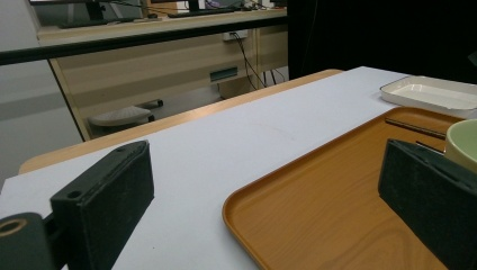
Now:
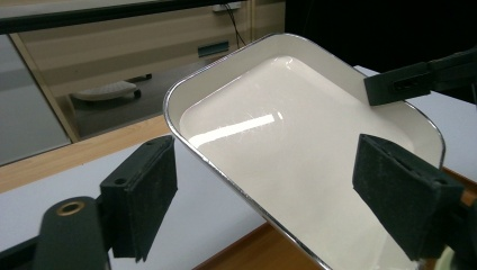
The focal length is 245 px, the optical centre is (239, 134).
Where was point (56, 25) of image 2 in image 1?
[98, 49]
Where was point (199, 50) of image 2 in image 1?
[211, 74]
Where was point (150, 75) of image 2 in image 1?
[161, 103]
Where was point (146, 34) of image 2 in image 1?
[166, 61]
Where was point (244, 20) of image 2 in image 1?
[251, 48]
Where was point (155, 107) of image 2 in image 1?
hidden
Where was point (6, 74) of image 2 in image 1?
[44, 97]
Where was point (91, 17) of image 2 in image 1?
[126, 43]
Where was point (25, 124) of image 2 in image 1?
[54, 143]
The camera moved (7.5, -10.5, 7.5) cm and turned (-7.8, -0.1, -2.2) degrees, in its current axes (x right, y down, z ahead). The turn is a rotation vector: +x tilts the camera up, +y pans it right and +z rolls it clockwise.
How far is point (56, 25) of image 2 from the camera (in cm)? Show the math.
Match in image 1: (98, 49)
Lens distortion: small
Without the rotation = (98, 49) rotated by (7.8, 0.1, 2.2) degrees = (94, 4)
Parallax in x = 94 - 56 = 38 px
Pixels from centre = 94 - 239 = -145 px
Depth = (focal length × move right - pixels from centre × move ahead) / parallax = (245 × 7.5 - (-145) × 7.5) / 38 = (1837.5 - (-1087.5)) / 38 = 2925 / 38 = 77.0 cm
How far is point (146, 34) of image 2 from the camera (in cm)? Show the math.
Match in image 1: (166, 61)
Lens distortion: small
Without the rotation = (166, 61) rotated by (7.8, 0.1, 2.2) degrees = (166, 20)
Parallax in x = 166 - 146 = 20 px
Pixels from centre = 166 - 239 = -73 px
Depth = (focal length × move right - pixels from centre × move ahead) / parallax = (245 × 7.5 - (-73) × 7.5) / 20 = (1837.5 - (-547.5)) / 20 = 2385 / 20 = 119.2 cm
